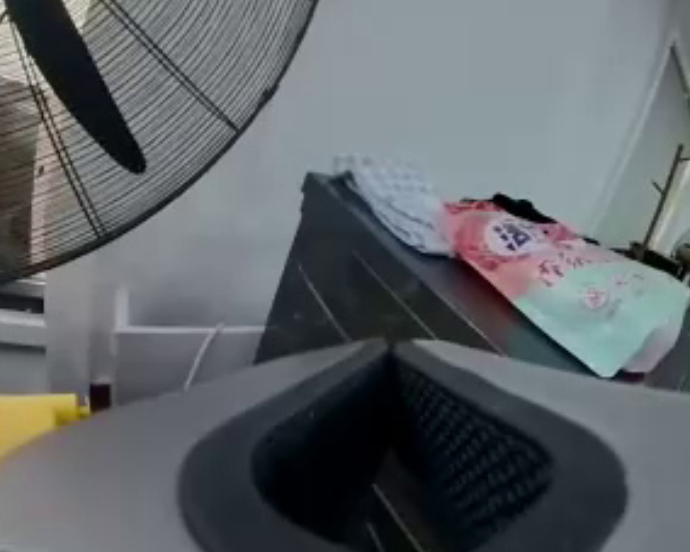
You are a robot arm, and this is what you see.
How far is the spot at pixel column 450, row 40 from me, looking through this camera? Reply in plain English.
=> Somewhere near 72.9 centimeters.
Straight-line distance, the spot at pixel column 239, row 336 to the machine at column 358, row 278? Reply in plain English. Write "n/a" for anything that's not in the picture.
=> That's roughly 37.6 centimeters.
camera distance: the spot at pixel column 635, row 105 less than the spot at pixel column 202, row 130?
=> no
